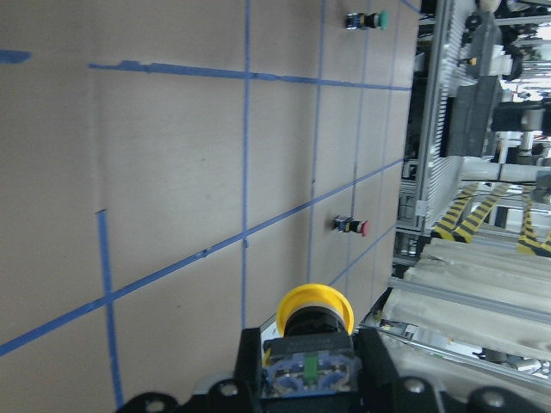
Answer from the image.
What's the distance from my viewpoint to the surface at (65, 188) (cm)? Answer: It's about 36.0 centimetres away.
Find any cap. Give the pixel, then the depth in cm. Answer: (314, 311), 18.5 centimetres
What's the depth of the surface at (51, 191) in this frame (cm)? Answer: Approximately 34.9 centimetres.
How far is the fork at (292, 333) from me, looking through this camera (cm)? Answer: No fork in view, so I can't say.
